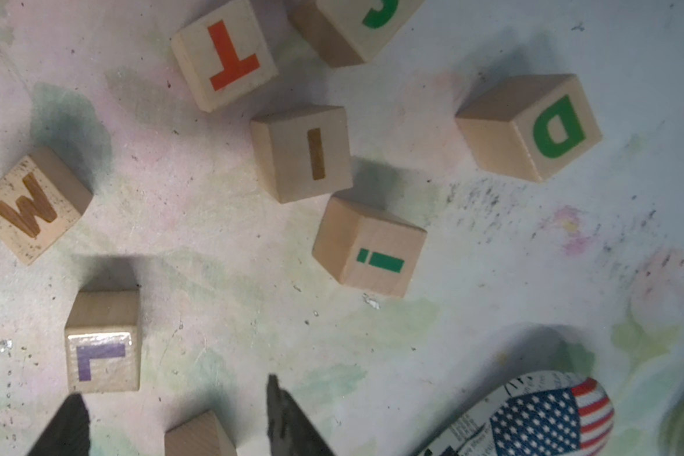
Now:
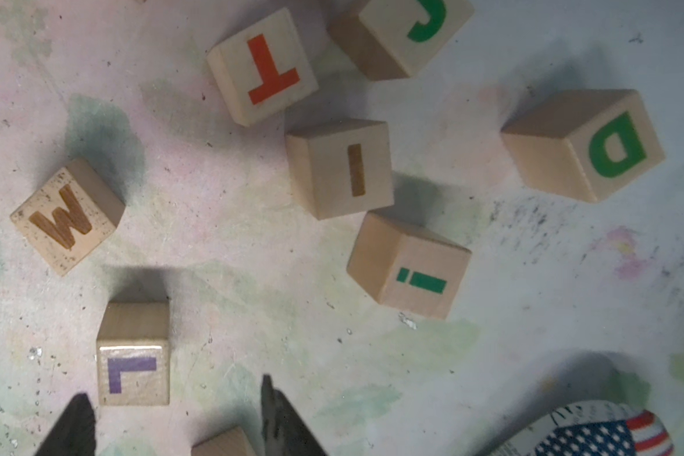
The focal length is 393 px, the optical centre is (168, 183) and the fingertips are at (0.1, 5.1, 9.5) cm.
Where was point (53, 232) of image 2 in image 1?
[18, 221]
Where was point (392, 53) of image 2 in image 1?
[348, 39]
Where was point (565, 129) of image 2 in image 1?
[511, 113]
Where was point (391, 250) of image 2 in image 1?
[352, 232]
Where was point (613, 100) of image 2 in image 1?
[554, 85]
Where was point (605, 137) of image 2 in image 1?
[548, 120]
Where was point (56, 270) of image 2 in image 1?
[22, 260]
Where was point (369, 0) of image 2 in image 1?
out of view
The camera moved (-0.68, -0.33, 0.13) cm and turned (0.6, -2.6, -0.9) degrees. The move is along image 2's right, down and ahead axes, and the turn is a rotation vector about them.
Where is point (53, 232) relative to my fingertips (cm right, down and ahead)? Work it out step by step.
Same point in image 1: (18, 221)
Lens distortion: small
Without the rotation = (18, 221) rotated by (-0.6, 2.6, 0.9) degrees = (37, 222)
Disparity in x = 37 - 53 = -16 px
Pixels from centre = 37 - 168 = -131 px
Depth = (focal length · move right - pixels from centre · move ahead) / disparity = (393 · (-0.68) - (-131) · 0.13) / (-16) = (-267.24 - (-17.03)) / (-16) = -250.21 / (-16) = 15.6 cm
Right of the camera = (x - centre x) · depth / focal length = (53 - 168) · 15.6 / 393 = -4.6 cm
Down from the camera = (y - centre y) · depth / focal length = (232 - 183) · 15.6 / 393 = 1.9 cm
Offset = (right, down, depth) - fingertips = (-4.6, 1.9, 15.6) - (0.1, 5.1, 9.5) = (-4.7, -3.2, 6.1) cm
Between the fingers? no
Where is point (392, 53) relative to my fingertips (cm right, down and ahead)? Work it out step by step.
Same point in image 1: (348, 39)
Lens distortion: small
Without the rotation = (348, 39) rotated by (-0.6, 2.6, 0.9) degrees = (372, 44)
Disparity in x = 372 - 392 = -20 px
Pixels from centre = 372 - 168 = 204 px
Depth = (focal length · move right - pixels from centre · move ahead) / disparity = (393 · (-0.68) - 204 · 0.13) / (-20) = (-267.24 - 26.52) / (-20) = -293.76 / (-20) = 14.7 cm
Right of the camera ≈ 8.4 cm
Down from the camera ≈ -4.6 cm
Offset = (right, down, depth) - fingertips = (8.4, -4.6, 14.7) - (0.1, 5.1, 9.5) = (8.3, -9.7, 5.2) cm
Between the fingers? no
